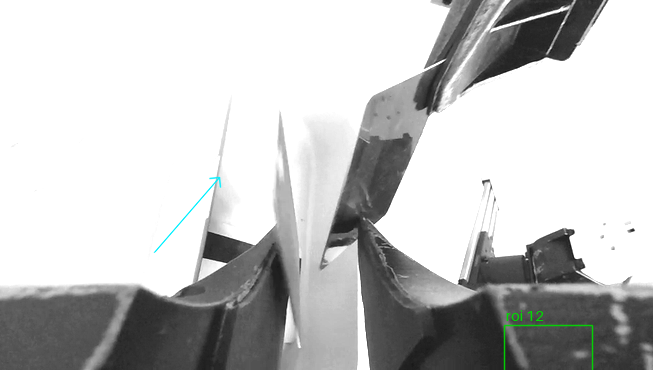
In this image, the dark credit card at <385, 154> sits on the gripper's right.
